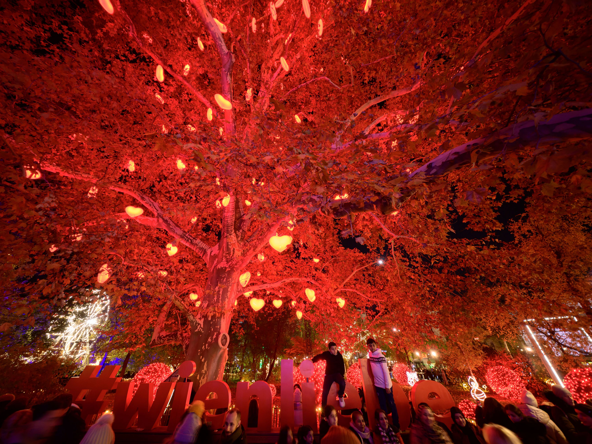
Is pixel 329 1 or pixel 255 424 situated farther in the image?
pixel 329 1

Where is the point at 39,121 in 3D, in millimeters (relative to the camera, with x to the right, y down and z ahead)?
(-5053, -1971, 4229)

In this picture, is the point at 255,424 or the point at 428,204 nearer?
the point at 255,424

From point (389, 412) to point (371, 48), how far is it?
11123 millimetres

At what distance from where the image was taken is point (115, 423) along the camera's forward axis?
4.13 meters

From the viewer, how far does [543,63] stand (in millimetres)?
2499

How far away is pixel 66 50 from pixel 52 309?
9.08 m

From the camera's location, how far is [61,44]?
21.4 ft

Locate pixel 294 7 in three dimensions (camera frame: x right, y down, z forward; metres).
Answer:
(-0.11, -8.62, 9.23)

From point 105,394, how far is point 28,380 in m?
12.0

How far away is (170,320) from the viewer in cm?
1526

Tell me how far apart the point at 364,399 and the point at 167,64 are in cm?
1261

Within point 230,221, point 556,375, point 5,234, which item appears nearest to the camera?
point 5,234

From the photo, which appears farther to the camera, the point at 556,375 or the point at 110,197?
the point at 556,375

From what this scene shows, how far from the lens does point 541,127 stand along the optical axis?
273cm

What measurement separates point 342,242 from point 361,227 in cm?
275

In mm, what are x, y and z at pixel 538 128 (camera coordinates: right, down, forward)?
(2702, -1050, 2727)

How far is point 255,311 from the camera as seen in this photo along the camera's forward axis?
55.8ft

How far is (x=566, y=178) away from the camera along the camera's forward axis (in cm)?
662

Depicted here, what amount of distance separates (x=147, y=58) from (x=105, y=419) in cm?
1143

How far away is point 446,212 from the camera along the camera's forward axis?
178 inches

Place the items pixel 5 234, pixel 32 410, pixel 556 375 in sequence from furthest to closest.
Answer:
pixel 556 375 → pixel 5 234 → pixel 32 410

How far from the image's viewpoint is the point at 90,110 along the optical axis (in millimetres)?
6305
